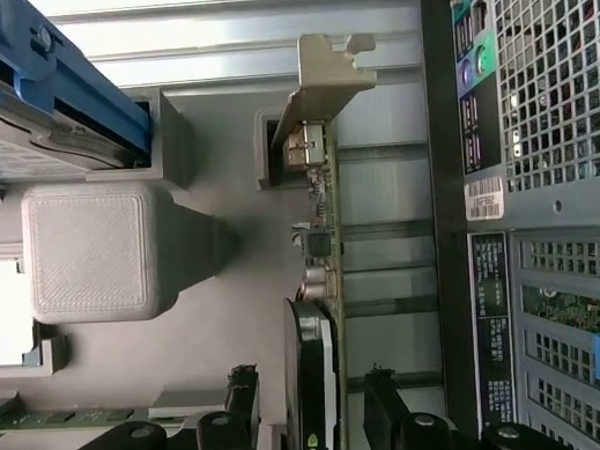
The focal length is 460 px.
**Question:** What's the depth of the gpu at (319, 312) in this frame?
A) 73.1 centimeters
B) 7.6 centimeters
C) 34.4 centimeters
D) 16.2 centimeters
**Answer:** D

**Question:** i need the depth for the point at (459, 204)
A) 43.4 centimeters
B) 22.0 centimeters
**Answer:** B

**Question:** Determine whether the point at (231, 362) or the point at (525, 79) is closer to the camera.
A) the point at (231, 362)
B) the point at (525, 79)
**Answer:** B

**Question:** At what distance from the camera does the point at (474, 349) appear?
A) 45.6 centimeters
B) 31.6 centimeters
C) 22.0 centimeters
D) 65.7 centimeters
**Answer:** C

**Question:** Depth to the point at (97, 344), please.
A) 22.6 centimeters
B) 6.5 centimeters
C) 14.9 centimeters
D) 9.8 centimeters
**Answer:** A

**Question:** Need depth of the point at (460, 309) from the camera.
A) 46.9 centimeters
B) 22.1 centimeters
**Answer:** B

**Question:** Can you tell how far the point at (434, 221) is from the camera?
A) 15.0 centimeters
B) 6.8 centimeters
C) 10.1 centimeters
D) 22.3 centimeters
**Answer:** D

